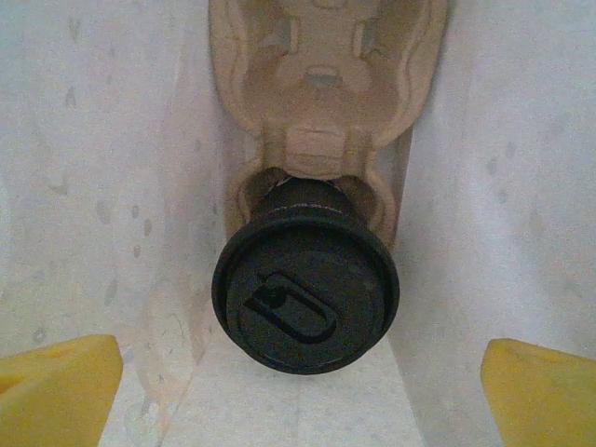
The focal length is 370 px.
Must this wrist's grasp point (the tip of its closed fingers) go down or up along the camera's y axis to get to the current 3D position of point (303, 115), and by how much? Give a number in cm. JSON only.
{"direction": "up", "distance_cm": 9.4}

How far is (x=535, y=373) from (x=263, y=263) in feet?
0.35

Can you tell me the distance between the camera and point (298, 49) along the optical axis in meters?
0.20

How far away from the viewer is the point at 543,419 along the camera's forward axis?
72 millimetres

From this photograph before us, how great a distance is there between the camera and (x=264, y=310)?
6.60 inches

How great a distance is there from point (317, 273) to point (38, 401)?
0.11 metres

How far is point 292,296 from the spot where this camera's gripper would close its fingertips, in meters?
0.07

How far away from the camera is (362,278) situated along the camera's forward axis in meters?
0.16

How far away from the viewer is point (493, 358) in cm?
9.0

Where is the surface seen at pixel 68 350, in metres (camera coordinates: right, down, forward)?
(-0.051, 0.028, 0.081)

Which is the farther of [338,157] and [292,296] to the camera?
[338,157]

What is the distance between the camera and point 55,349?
8.2cm

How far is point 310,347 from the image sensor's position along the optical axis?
17.6cm

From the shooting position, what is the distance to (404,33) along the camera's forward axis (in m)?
0.17

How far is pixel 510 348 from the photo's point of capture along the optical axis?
0.08 metres

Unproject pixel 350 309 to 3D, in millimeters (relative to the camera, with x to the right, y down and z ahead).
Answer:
(24, 38, 164)

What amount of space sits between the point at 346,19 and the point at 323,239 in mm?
118

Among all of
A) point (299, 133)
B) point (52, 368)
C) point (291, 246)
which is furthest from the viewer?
point (299, 133)

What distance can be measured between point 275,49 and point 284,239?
4.33 inches

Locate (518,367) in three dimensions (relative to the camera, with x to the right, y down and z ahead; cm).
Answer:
(4.9, 3.2, 8.0)

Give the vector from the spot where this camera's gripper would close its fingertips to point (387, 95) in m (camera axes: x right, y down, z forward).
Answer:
(0.047, -0.101, 0.098)

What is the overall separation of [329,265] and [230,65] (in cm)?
11.7

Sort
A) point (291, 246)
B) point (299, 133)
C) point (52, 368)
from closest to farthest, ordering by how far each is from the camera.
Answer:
point (52, 368), point (291, 246), point (299, 133)

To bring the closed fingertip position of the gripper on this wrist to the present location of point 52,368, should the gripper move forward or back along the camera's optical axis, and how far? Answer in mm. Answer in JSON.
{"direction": "back", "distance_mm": 22}

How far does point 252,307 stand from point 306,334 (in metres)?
0.03

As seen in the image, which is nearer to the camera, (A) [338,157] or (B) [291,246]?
(B) [291,246]

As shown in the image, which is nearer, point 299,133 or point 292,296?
point 292,296
